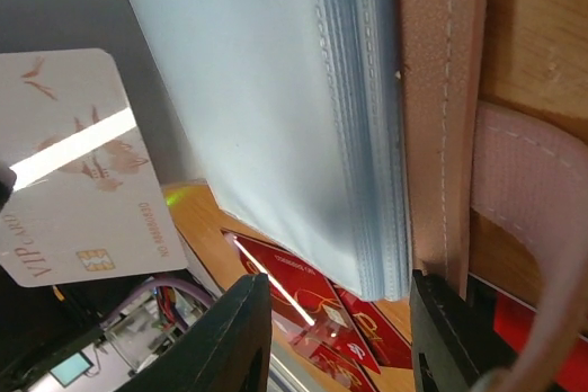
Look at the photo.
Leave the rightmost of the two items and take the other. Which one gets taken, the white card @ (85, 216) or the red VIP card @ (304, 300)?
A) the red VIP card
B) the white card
B) the white card
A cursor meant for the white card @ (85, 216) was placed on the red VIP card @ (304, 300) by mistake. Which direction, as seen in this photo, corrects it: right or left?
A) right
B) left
B) left
